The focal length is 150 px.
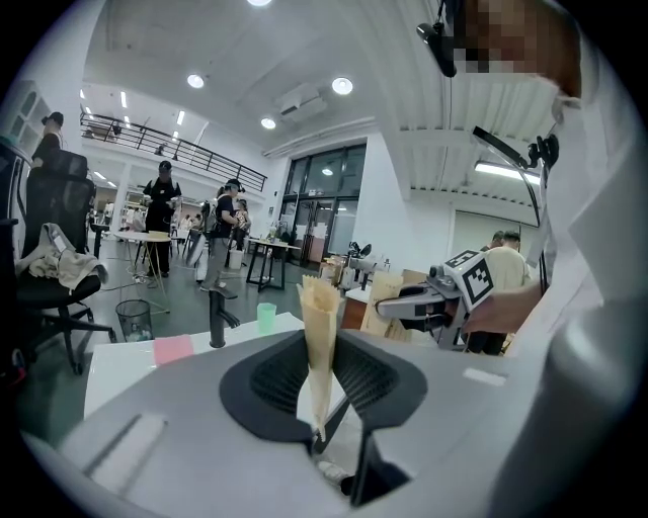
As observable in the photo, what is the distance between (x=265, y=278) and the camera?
2805 mm

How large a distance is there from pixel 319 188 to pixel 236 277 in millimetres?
4082

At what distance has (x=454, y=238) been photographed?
2.74 metres

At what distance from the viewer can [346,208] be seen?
14.897 feet

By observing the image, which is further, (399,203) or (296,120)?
(296,120)

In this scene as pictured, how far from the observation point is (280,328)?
55.3 centimetres

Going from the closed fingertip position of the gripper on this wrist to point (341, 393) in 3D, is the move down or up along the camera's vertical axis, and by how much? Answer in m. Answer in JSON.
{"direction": "down", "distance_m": 0.289}

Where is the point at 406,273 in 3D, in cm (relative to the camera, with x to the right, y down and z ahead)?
(191.8, 35.4, 321.7)

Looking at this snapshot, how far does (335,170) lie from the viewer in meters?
4.79

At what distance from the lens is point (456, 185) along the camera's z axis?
235.7 cm

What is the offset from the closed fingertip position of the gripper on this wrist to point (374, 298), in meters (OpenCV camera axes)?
(0.081, 0.017, 0.140)

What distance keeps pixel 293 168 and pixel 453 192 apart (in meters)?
5.72

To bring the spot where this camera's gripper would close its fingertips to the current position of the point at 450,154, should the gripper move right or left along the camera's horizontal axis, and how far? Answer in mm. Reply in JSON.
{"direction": "right", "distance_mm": 1909}

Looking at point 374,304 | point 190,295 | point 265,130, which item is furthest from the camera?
point 265,130

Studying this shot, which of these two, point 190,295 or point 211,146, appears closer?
point 190,295

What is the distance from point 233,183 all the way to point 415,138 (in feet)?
8.18

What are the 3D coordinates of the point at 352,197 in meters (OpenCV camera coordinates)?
(0.916, -1.804, 4.341)

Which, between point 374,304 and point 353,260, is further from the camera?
point 353,260

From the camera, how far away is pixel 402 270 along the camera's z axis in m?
3.27

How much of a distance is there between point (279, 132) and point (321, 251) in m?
5.08

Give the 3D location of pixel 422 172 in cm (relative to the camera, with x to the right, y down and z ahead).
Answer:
(189.9, -162.2, 236.8)

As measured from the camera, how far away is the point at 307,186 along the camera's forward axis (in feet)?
17.87

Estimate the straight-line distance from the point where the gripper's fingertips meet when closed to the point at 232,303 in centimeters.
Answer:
188.2

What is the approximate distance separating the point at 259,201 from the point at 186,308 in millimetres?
5701

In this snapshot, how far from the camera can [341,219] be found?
182.39 inches

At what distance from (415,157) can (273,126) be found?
15.954 ft

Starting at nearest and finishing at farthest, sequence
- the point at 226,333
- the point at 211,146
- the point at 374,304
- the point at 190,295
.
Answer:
the point at 374,304 → the point at 226,333 → the point at 190,295 → the point at 211,146
